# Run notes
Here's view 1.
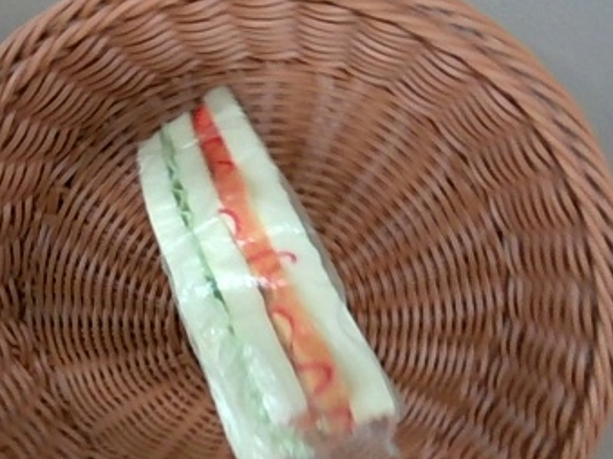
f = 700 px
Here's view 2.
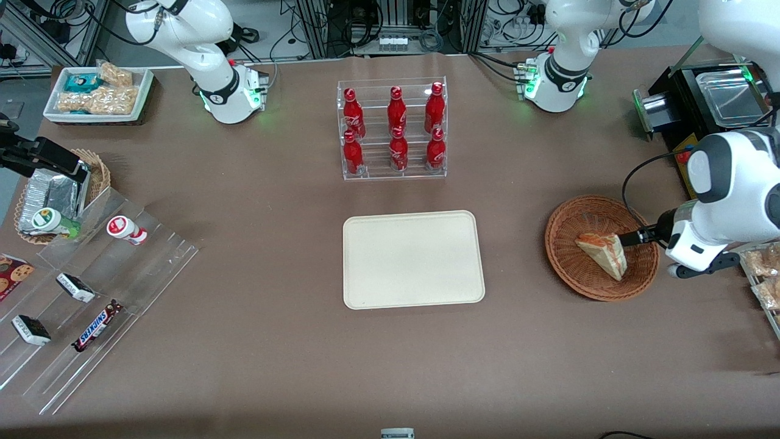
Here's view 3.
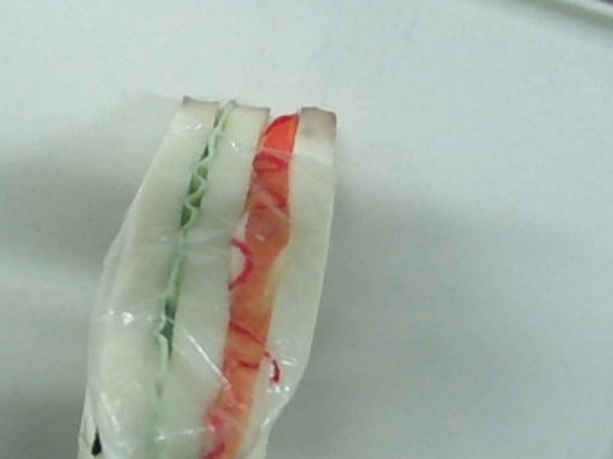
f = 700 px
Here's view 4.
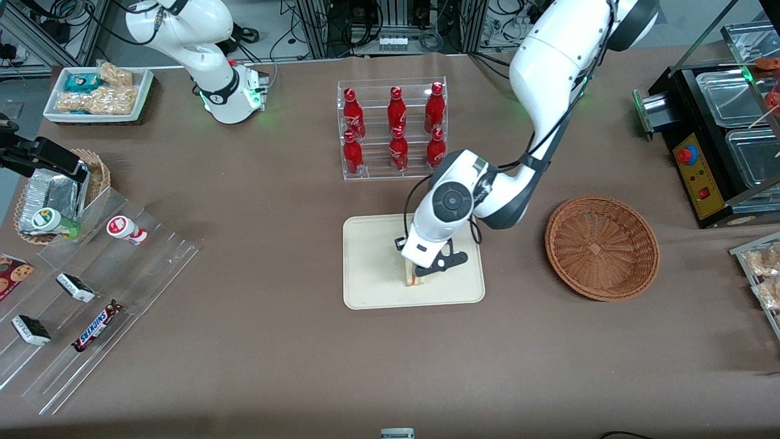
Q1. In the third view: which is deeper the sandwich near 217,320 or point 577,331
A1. Point 577,331.

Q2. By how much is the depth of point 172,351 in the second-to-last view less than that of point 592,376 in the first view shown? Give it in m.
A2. 0.138 m.

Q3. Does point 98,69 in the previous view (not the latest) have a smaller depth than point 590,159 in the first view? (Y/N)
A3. Y.

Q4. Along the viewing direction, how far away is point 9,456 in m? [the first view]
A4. Roughly 0.302 m.

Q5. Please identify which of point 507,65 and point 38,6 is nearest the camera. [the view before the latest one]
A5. Point 38,6.

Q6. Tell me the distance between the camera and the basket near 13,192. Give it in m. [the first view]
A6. Roughly 0.284 m.

